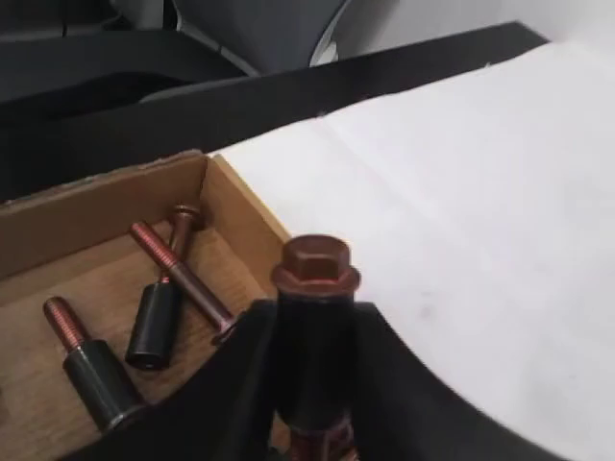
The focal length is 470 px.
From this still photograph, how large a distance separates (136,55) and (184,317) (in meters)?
0.78

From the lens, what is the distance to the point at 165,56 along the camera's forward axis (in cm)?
90.5

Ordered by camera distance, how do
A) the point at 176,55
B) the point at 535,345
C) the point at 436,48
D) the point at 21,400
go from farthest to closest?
the point at 176,55 > the point at 436,48 > the point at 535,345 > the point at 21,400

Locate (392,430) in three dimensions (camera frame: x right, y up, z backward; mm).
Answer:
(12, -32, -70)

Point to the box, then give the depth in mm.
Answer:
(235, 206), 245 mm

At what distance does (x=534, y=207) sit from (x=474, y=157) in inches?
2.37

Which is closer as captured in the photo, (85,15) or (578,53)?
(578,53)

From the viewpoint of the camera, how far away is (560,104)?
0.47 meters

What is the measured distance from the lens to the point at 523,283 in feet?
0.98

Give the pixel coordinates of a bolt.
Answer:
[315,264]

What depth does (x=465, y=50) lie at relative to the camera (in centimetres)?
51.0

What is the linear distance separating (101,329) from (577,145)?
408 mm

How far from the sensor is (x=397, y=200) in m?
0.33

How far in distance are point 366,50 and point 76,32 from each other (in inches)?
47.99

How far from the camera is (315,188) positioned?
31.6 cm

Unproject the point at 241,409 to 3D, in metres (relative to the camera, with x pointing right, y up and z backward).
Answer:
(-0.010, -0.030, -0.071)

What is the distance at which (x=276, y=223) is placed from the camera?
0.762ft

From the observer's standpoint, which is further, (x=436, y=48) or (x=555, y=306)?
(x=436, y=48)

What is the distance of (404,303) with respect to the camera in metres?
0.27
